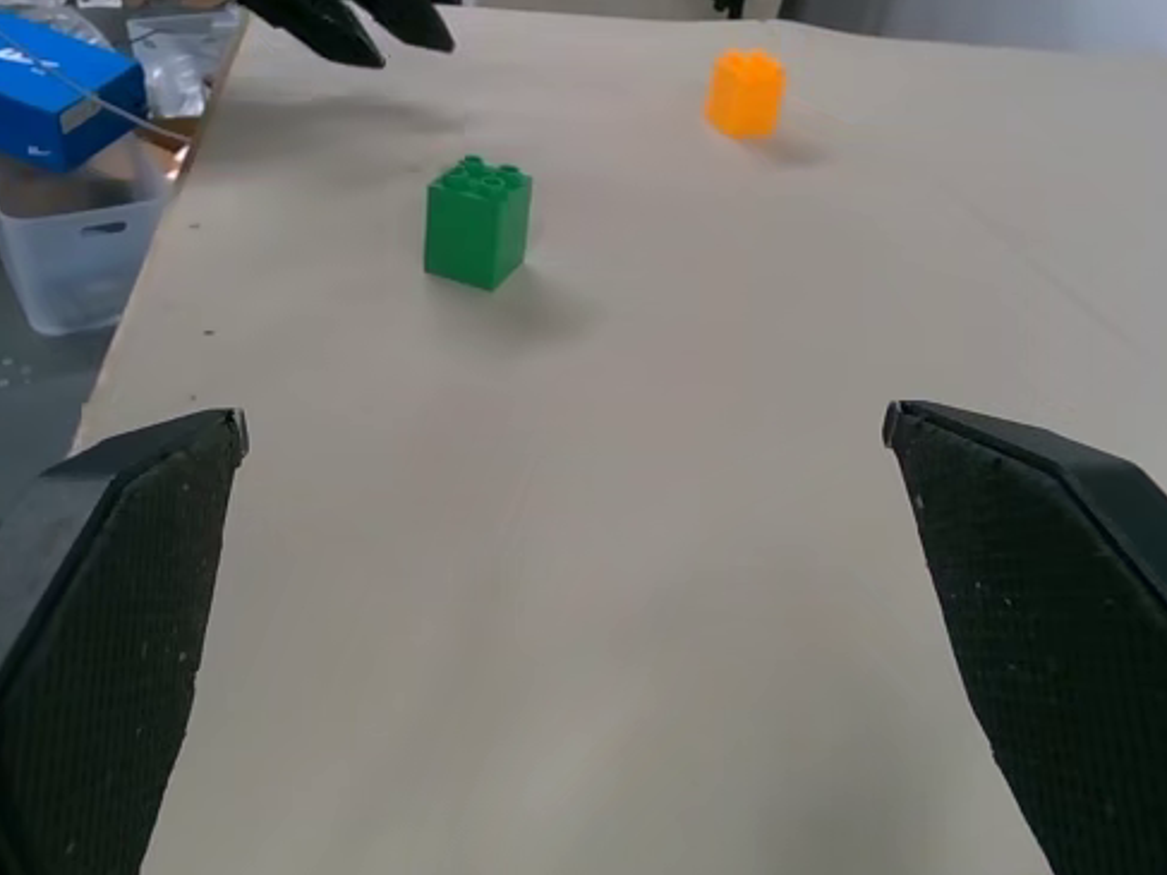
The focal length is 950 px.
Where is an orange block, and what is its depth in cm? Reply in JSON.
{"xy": [746, 77], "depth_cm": 53.1}
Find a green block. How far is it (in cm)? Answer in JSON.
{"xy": [480, 202], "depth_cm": 35.4}
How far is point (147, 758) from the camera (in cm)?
7.5
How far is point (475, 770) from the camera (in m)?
0.199
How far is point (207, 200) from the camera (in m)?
0.407
